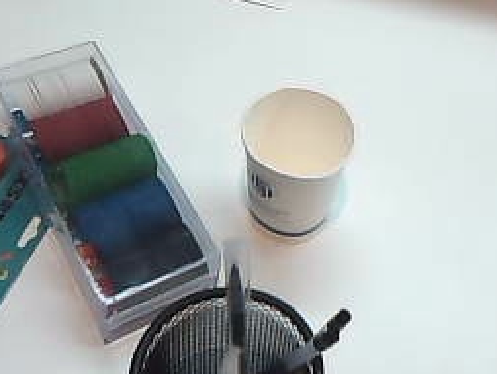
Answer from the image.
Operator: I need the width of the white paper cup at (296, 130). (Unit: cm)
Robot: That'd be about 5.9 cm.
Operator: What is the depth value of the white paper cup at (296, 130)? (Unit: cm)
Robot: Looks like 56.3 cm.
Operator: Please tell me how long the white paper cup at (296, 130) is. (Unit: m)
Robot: around 0.096 m
